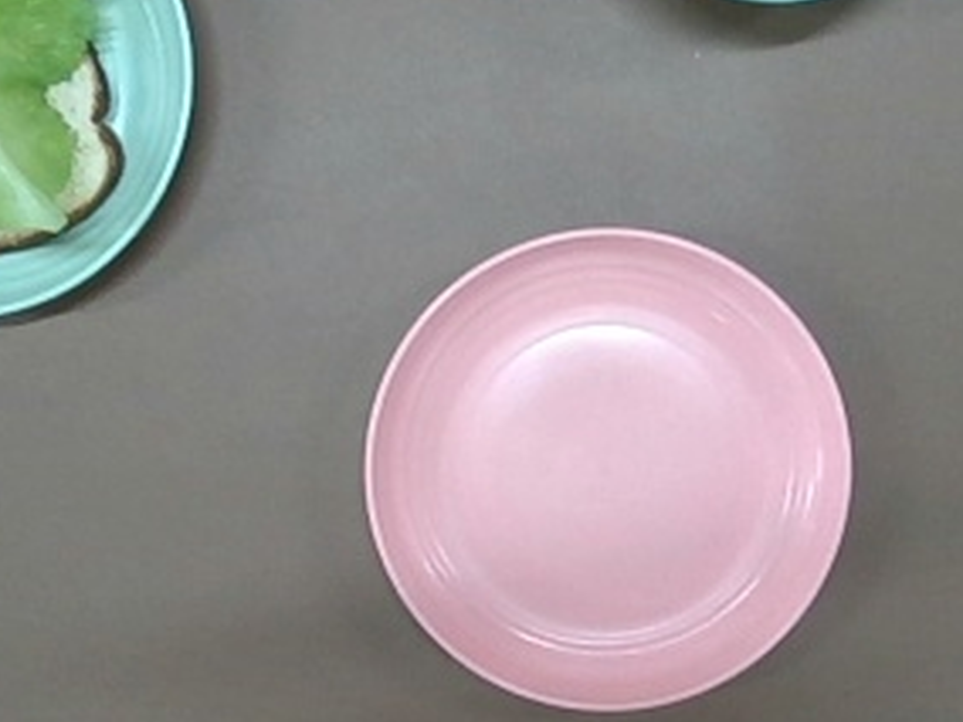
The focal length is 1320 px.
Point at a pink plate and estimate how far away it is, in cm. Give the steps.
Position in the image: (608, 469)
Endpoints: (364, 469), (849, 469)
Size in the image = 849 - 364 = 485 px
Actual size ~ 19.8 cm
Distance from the camera = focal length * actual size / size in the image = 1320 * 19.8 / 485 = 53.9 cm
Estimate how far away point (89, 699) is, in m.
0.573
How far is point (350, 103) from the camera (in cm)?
55.3
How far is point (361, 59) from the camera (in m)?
0.552
